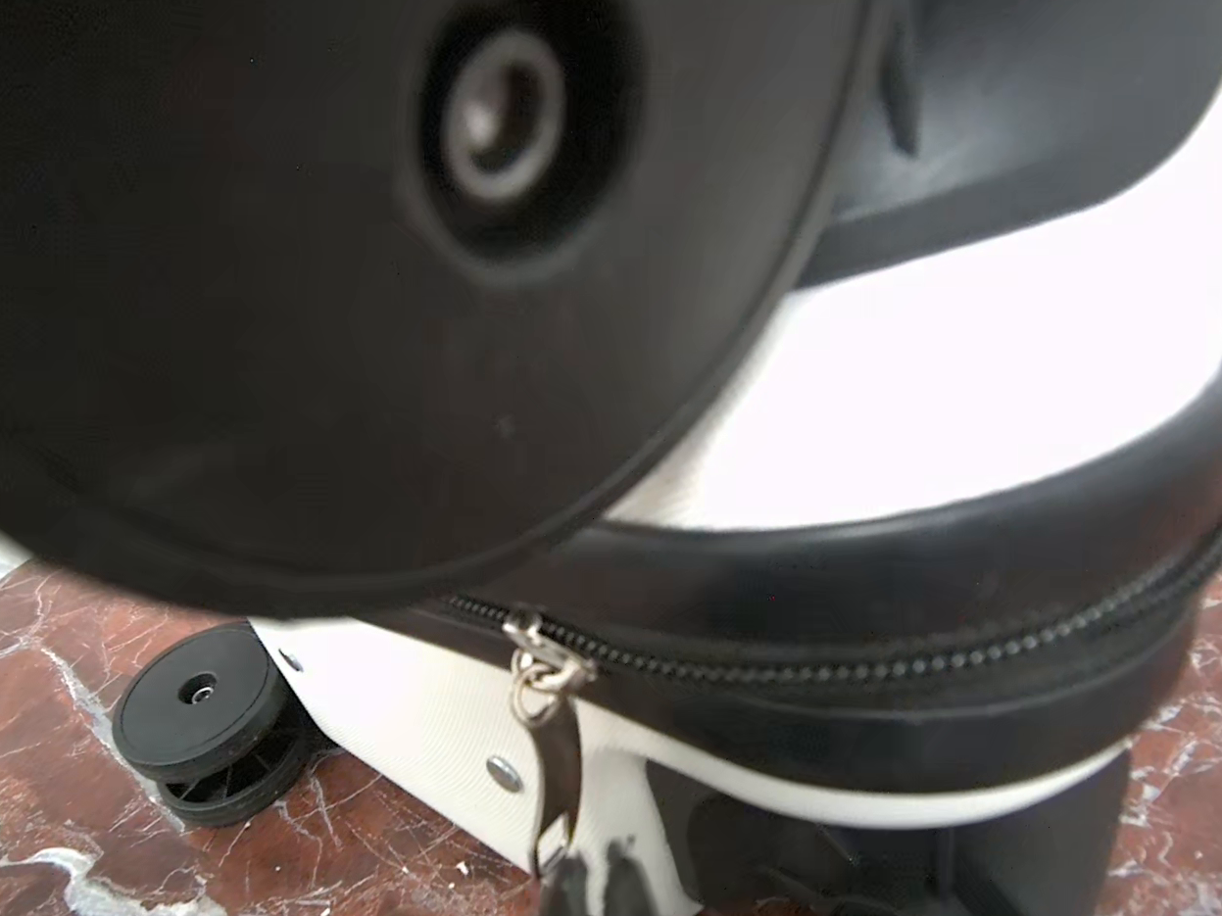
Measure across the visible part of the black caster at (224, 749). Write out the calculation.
Real span: about 6.4 cm
Endpoints: (161, 654), (263, 807)
Span in the image = sqrt((263 - 161)^2 + (807 - 654)^2) = 184 px
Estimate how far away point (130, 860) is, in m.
0.243
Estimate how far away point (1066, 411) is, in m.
0.066
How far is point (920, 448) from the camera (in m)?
0.065
